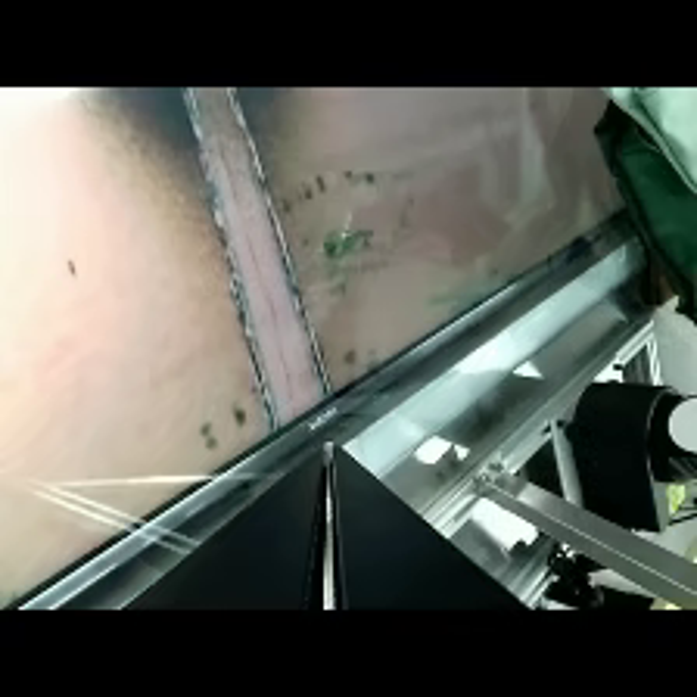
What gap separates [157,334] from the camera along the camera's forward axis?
0.417m

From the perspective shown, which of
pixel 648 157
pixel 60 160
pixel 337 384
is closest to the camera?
pixel 60 160

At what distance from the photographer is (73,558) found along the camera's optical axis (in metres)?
0.391

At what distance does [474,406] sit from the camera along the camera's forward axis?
0.632 m

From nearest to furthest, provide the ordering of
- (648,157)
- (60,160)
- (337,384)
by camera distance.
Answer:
(60,160) → (337,384) → (648,157)

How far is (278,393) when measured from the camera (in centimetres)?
48.7

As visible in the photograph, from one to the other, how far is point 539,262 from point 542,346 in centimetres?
8.4

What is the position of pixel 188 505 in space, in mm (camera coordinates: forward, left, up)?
(443, 81, -86)

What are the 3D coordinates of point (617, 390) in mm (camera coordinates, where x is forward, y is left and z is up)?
(703, -275, -28)

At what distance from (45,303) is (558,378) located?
513 mm

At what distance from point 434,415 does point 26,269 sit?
337 millimetres

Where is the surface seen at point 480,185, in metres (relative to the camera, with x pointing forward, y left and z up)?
(0.629, -0.131, 0.148)

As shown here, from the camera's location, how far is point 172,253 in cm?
41.9

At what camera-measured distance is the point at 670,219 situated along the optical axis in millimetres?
789

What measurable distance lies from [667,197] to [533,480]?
0.333 metres

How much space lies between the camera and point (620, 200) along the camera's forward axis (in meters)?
0.826

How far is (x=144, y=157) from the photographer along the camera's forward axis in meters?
0.401

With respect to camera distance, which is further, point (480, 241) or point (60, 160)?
point (480, 241)

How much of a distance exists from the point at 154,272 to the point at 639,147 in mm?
542

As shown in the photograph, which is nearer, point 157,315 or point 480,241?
point 157,315

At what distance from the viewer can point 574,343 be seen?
0.752 metres

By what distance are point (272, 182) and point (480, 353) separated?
0.257 m

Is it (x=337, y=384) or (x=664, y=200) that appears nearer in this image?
(x=337, y=384)
